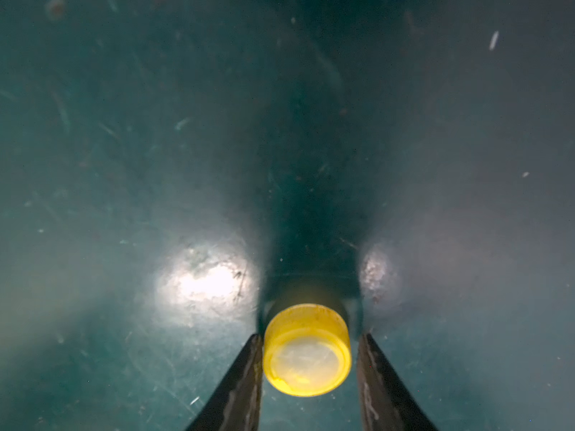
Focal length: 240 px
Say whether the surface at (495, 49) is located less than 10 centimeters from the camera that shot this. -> yes
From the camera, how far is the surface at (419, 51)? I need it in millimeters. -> 64 millimeters
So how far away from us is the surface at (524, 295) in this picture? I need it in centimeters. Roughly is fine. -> 9 centimeters
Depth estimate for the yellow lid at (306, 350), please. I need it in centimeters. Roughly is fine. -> 8 centimeters
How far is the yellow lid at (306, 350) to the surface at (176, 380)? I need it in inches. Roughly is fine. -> 3 inches
